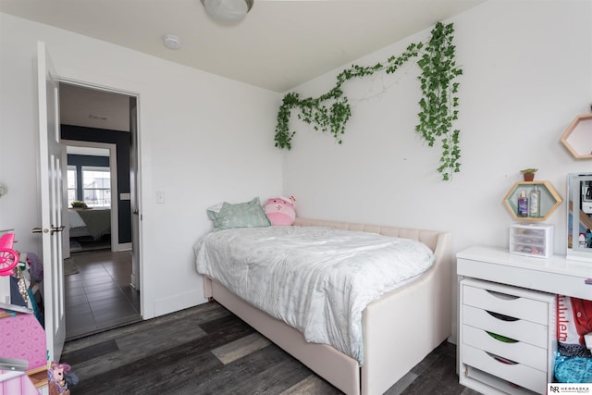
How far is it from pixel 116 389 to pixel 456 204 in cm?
260

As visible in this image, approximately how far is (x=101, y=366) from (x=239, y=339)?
3.07ft

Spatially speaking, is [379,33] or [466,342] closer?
[466,342]

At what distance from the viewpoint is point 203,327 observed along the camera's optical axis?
2451 mm

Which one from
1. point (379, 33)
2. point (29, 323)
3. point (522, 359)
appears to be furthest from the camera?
point (379, 33)

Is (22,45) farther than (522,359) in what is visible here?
Yes

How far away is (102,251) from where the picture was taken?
18.4 ft

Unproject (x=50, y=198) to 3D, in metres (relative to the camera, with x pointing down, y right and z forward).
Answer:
(0.01, -1.59, 1.82)

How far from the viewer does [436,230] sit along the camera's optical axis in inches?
88.0

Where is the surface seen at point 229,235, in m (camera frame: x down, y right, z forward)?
(0.36, -0.63, 2.67)

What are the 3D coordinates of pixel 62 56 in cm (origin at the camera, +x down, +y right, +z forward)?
(-112, -185, 223)

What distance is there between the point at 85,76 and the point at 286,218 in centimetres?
228

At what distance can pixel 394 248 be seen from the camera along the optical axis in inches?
74.6

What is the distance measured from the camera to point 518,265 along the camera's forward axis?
4.93 ft

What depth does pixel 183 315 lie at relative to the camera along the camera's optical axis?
8.86ft

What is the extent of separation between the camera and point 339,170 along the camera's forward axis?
3.02 meters

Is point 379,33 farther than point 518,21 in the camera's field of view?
Yes

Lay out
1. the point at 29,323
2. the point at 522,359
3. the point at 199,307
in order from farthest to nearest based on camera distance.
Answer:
the point at 199,307
the point at 522,359
the point at 29,323

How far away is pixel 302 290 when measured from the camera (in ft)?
5.49

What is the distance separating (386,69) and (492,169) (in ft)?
4.10

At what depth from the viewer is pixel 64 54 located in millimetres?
2236

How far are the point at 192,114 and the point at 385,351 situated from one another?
2702mm

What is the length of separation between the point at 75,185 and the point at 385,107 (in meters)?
9.56
